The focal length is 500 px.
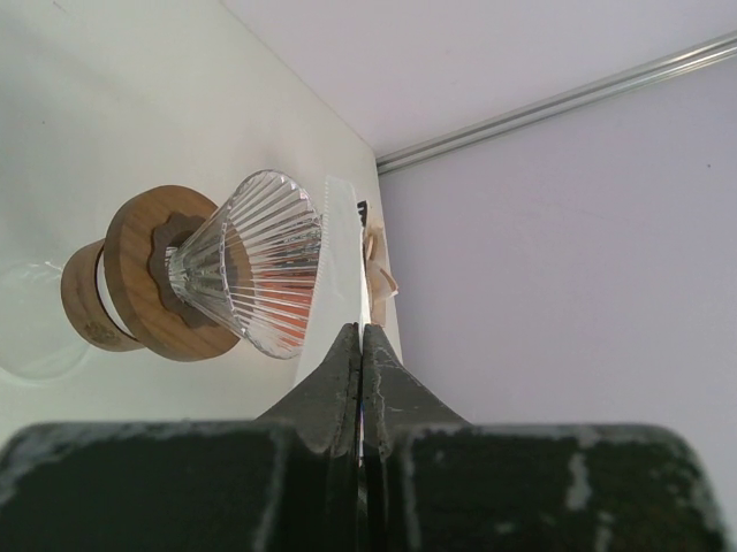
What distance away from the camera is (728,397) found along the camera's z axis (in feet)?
2.379

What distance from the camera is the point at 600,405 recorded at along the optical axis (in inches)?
31.38

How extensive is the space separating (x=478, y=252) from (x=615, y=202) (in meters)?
0.249

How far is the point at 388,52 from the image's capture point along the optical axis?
2.493ft

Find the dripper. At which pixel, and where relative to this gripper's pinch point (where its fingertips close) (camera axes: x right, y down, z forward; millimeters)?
[263,265], offset (-62, -25, 149)

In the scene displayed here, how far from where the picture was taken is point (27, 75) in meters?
0.366

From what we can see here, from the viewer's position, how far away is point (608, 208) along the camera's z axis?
852mm

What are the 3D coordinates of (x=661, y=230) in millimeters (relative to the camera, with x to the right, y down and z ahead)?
(482, -75, 810)

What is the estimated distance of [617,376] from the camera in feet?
2.606

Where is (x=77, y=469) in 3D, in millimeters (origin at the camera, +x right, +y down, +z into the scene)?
(-19, 13, 32)

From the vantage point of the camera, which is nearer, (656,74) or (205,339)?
(205,339)

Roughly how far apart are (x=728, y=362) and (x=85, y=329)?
2.758 feet

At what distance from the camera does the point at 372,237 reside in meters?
0.569

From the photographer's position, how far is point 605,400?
0.795 m

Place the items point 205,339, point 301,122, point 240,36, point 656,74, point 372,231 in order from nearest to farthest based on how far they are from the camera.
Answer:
point 205,339
point 372,231
point 240,36
point 301,122
point 656,74

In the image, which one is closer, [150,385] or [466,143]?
[150,385]

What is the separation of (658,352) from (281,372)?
0.596 meters

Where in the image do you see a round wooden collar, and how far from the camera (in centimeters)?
(142, 282), 24.1 centimeters

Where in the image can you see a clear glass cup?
(15, 334)

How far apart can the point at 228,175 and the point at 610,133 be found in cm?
68.3
